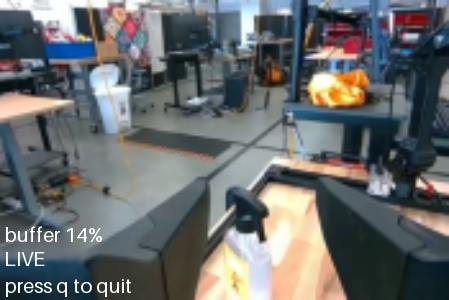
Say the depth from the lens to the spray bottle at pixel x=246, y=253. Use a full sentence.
The z-distance from the camera to the spray bottle at pixel x=246, y=253 is 42.5 cm.
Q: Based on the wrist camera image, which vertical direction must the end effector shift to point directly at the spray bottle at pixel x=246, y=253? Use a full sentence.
In my own camera frame, to point at the spray bottle at pixel x=246, y=253 I have to go down.
